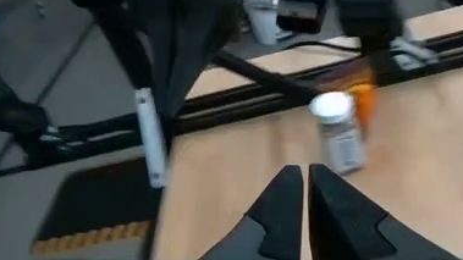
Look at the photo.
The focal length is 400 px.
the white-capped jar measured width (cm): 4.7
